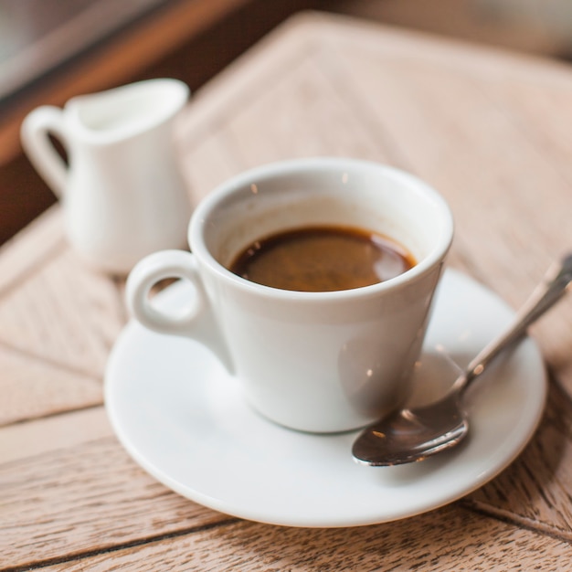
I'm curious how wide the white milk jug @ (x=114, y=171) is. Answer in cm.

Close to 7.4cm.

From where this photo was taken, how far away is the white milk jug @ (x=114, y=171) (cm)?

It's roughly 41.6cm from the lens.

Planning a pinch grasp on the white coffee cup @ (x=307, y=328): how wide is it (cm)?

8.7cm or so.

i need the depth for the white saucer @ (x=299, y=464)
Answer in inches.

Estimated at 12.6in.

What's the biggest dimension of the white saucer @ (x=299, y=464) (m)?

Somewhere around 0.134m.

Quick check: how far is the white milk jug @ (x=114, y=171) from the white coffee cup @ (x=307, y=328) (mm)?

The distance is about 147mm.

